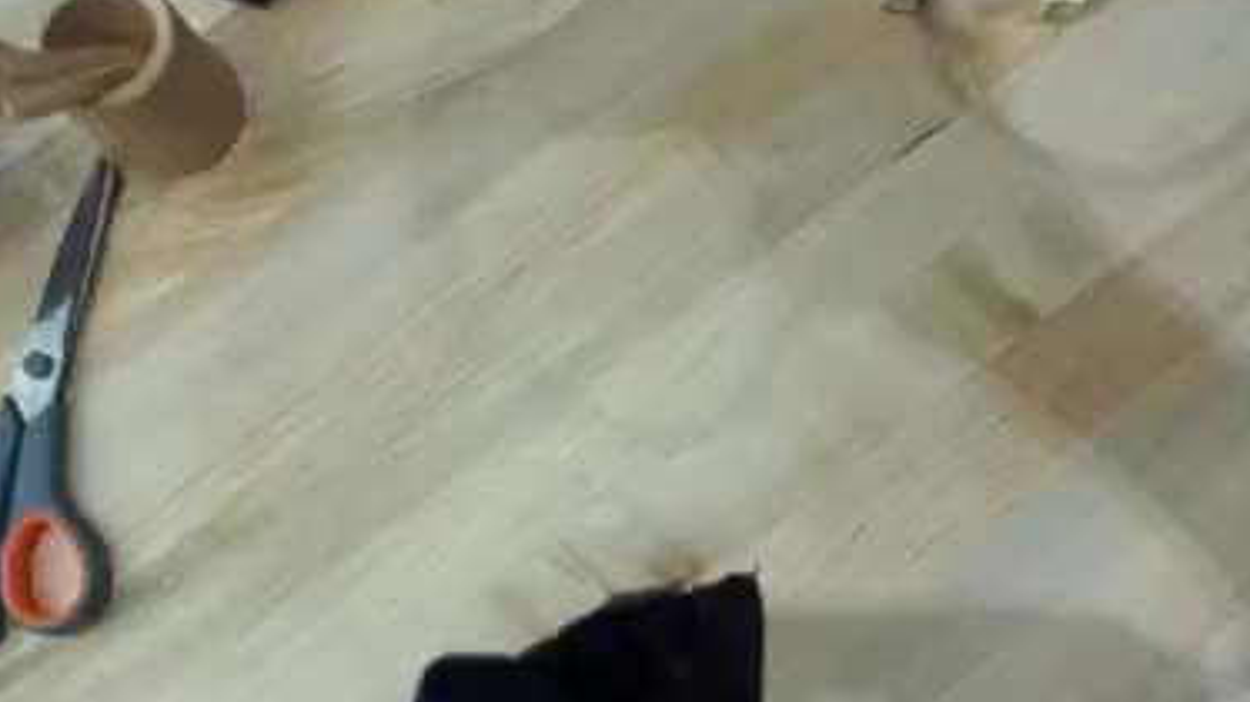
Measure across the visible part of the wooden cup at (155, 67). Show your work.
Actual span: about 5.4 cm
Edges: (92, 131), (191, 32)
Span in the image = sqrt((191 - 92)^2 + (131 - 32)^2) = 140 px
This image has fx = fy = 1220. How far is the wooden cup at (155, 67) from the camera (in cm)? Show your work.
Distance from the camera = focal length * actual span / span in the image = 1220 * 5.4 / 140 = 47.1 cm
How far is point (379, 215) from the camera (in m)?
0.51
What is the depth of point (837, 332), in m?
0.49
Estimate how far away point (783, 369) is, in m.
0.49
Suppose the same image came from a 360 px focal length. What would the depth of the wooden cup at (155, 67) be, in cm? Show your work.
Distance from the camera = focal length * actual span / span in the image = 360 * 5.4 / 140 = 13.9 cm
